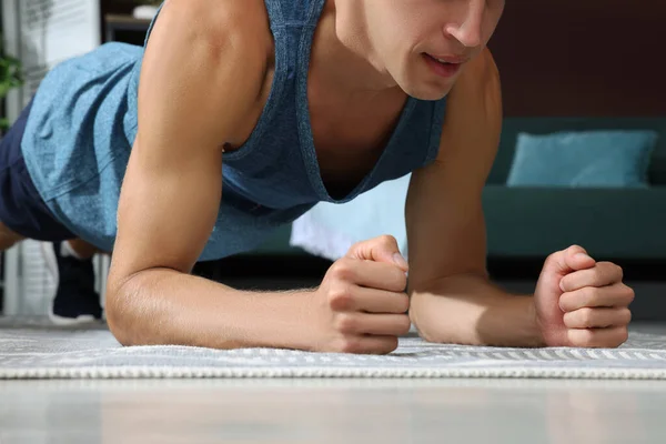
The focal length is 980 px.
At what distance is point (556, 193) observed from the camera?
9.89 ft

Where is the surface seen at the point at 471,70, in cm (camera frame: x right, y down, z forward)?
(20, -22, 140)

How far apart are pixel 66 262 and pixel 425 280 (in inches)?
38.5

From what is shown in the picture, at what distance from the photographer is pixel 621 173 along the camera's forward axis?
12.2ft

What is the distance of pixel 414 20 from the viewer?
1062 mm

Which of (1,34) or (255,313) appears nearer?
(255,313)

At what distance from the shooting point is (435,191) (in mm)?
1426

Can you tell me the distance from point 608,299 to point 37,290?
3.47 metres

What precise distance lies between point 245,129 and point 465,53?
0.30 meters

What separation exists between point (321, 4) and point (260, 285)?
7.28 feet

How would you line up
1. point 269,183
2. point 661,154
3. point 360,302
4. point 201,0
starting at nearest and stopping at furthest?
1. point 360,302
2. point 201,0
3. point 269,183
4. point 661,154

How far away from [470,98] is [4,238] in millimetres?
953

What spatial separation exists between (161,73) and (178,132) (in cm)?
7

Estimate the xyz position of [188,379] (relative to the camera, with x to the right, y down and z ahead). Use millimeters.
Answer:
(-126, 136, 846)

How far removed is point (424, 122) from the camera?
134 centimetres

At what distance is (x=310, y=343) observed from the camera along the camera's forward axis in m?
1.01

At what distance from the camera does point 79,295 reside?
210 cm

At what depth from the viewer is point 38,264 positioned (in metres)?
4.17

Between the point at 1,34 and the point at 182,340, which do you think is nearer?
the point at 182,340

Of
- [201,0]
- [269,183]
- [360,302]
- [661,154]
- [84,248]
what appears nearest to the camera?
[360,302]

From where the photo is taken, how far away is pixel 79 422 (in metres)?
0.62

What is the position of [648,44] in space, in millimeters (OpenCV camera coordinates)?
(1456, -816, 4500)

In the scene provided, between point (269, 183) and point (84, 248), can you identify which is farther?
point (84, 248)
